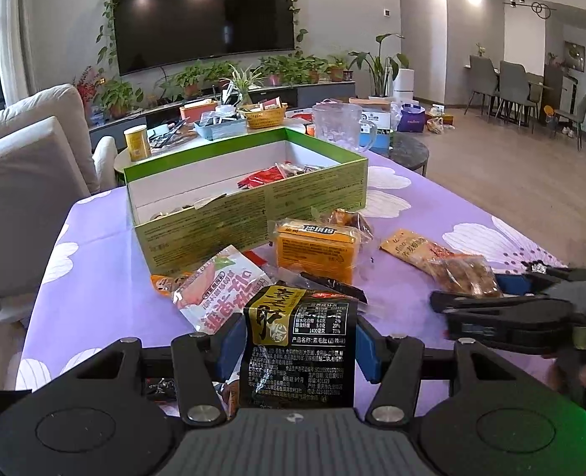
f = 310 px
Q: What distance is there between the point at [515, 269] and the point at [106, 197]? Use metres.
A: 0.62
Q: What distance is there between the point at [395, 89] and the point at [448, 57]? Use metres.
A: 1.45
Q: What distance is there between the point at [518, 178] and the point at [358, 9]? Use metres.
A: 2.28
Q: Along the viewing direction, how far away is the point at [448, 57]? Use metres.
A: 3.43
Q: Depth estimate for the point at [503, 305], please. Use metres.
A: 0.16
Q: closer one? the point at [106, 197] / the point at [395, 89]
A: point at [106, 197]
